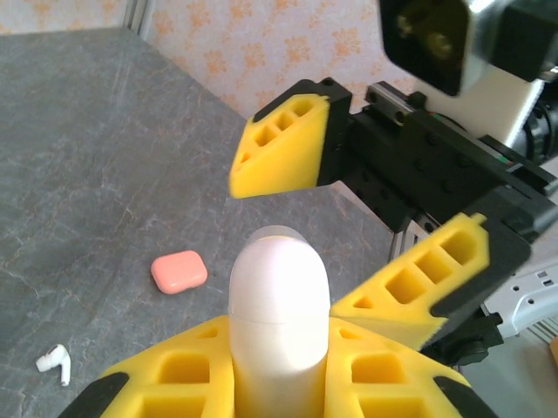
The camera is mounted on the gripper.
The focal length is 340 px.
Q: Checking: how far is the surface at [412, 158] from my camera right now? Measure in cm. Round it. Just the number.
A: 16
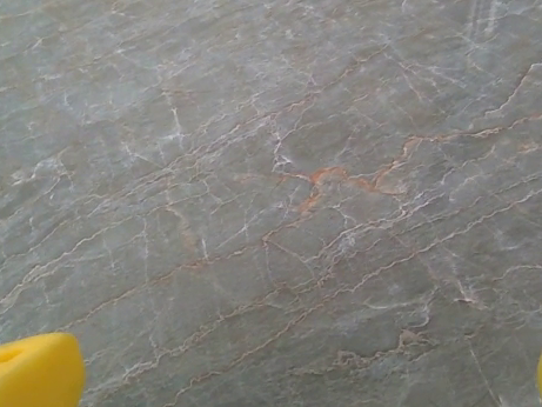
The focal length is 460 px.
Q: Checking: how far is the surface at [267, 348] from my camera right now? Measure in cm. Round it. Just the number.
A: 17
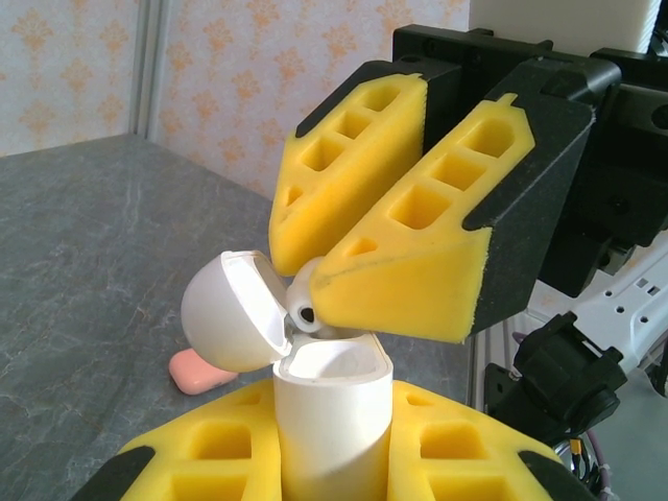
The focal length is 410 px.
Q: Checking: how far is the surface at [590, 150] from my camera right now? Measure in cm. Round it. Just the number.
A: 11
